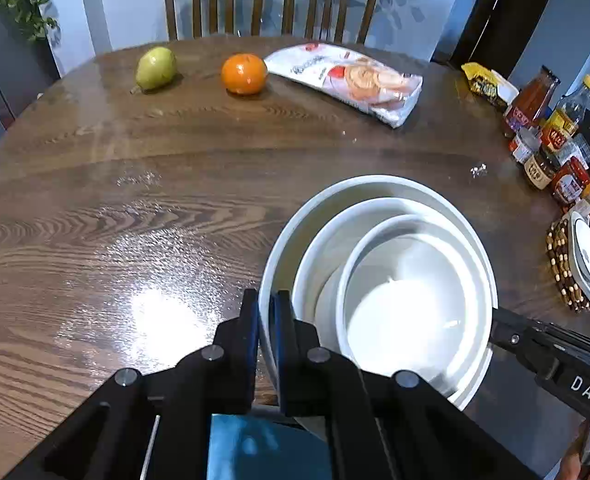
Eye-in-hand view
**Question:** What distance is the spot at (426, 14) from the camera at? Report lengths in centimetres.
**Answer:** 101.3 cm

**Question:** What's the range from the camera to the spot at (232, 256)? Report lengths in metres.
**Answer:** 0.234 m

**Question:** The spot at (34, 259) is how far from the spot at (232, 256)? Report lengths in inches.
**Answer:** 8.3 in

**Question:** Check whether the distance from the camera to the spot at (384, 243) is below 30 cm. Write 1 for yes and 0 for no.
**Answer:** 1

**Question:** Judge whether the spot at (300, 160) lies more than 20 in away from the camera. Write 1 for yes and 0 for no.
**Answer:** 0

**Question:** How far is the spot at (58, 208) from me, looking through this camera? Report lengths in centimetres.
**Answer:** 22.1 cm

